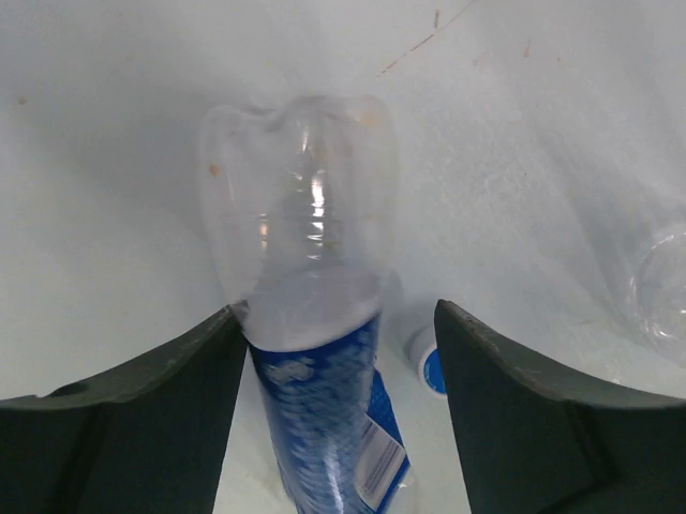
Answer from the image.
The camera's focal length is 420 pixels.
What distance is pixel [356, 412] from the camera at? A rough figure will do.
13 centimeters
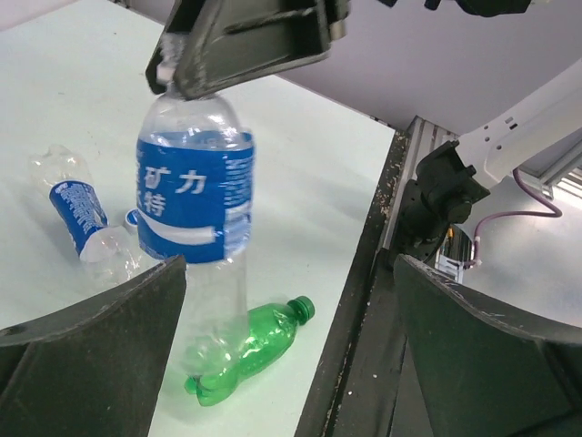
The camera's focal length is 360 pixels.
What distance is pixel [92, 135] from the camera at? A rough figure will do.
53 centimeters
